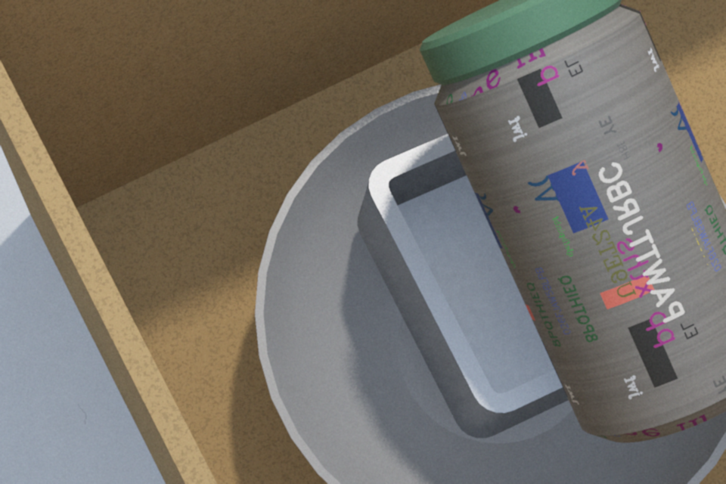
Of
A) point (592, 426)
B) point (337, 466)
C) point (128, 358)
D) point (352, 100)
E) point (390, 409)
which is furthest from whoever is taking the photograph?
point (352, 100)

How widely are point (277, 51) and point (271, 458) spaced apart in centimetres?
15.5

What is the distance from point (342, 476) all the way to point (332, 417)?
0.032 meters

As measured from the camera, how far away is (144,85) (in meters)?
0.662

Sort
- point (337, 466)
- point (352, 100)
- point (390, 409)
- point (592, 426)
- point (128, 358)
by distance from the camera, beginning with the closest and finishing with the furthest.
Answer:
point (128, 358) → point (592, 426) → point (337, 466) → point (390, 409) → point (352, 100)

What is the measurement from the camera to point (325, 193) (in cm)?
69.2

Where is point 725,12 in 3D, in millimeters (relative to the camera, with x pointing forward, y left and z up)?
(766, -151, 96)

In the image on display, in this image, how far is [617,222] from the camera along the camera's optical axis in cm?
56.8

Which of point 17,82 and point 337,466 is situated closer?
point 17,82

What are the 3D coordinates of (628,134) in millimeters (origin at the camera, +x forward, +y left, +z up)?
(567, -82, 33)

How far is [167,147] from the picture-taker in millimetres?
723

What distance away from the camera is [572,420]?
703 millimetres

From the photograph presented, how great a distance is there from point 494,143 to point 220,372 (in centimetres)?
18.6

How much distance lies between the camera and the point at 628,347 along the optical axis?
1.893ft

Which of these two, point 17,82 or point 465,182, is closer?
point 17,82

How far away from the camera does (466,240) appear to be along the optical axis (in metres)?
0.695

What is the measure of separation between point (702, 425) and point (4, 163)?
0.964 ft

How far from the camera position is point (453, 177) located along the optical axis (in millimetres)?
697

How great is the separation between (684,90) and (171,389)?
9.52 inches

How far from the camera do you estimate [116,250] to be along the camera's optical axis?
2.381 feet

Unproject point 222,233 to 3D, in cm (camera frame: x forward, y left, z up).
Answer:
(72.9, 5.6, 0.3)

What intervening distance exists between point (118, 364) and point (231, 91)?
18.5 centimetres

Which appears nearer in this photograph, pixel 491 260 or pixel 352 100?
pixel 491 260
